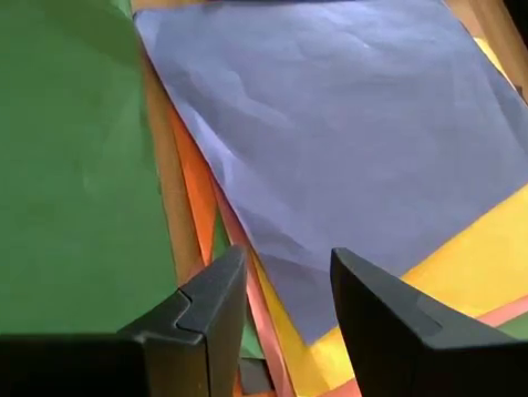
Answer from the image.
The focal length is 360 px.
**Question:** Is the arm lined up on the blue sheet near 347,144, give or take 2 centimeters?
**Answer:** no

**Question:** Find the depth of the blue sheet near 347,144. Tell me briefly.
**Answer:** The estimated depth of the blue sheet near 347,144 from the camera is 25.9 centimeters.

